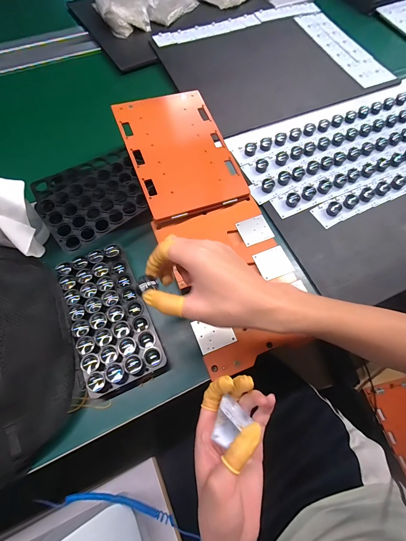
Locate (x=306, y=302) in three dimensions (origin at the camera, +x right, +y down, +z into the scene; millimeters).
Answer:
(104, 32, 271)

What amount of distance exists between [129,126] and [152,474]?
24.03 inches

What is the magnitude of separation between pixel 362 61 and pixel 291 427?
0.832m

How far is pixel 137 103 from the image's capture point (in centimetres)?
46.9

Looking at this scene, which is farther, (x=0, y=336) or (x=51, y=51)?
(x=51, y=51)

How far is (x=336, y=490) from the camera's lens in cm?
44.5

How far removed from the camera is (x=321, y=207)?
0.472 meters

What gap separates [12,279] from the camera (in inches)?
14.79

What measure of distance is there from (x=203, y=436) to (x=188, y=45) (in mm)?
806

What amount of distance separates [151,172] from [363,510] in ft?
1.965

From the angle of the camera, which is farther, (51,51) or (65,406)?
(51,51)

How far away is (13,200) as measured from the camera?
35.0 cm

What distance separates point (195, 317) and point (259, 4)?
0.920 metres

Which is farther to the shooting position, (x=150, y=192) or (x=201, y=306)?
(x=150, y=192)

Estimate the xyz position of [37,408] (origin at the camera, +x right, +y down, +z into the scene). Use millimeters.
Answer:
(-202, 168, 331)

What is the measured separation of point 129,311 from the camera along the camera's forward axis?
375mm

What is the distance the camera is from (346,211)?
0.466 meters

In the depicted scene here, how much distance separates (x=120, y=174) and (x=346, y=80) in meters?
0.561

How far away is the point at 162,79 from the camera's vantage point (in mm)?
644

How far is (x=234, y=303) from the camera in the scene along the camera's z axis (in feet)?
0.824

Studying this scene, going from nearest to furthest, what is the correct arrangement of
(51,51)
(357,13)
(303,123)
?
1. (303,123)
2. (51,51)
3. (357,13)

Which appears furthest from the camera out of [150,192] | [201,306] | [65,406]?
[150,192]

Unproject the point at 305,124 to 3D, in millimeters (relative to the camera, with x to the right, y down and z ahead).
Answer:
(202, -289, 538)
